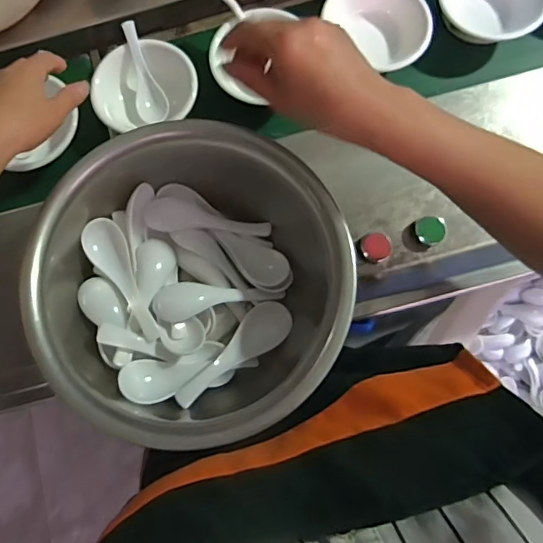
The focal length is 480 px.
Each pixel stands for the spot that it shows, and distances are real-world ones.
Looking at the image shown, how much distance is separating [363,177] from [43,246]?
31.0 cm

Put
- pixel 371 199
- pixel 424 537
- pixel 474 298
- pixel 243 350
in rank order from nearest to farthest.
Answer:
1. pixel 424 537
2. pixel 243 350
3. pixel 371 199
4. pixel 474 298

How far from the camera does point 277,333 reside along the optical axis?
1.378 ft

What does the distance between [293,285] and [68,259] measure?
0.668ft

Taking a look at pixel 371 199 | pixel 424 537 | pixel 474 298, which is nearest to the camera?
pixel 424 537

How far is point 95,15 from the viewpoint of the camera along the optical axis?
0.525 meters

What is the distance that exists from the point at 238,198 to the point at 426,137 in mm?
174

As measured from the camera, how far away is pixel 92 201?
1.358 feet

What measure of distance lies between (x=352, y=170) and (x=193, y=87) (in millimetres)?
187

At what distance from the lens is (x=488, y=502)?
0.770 ft

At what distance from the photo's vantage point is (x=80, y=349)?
0.385 meters

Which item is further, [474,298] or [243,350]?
[474,298]

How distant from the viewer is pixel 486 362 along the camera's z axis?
3.302ft

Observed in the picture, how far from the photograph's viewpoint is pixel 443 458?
0.258 m

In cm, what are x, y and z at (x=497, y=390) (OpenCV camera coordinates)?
(11.8, 6.1, 29.8)

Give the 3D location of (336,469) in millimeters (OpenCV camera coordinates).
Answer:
(28, 96, 261)

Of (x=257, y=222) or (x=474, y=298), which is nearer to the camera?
(x=257, y=222)

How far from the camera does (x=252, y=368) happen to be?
42.5 cm

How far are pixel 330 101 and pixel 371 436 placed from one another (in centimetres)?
20.6

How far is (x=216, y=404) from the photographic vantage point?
41.3cm

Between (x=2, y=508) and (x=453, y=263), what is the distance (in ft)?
4.046

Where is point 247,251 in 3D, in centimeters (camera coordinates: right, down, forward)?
(-2.6, -2.1, 43.0)
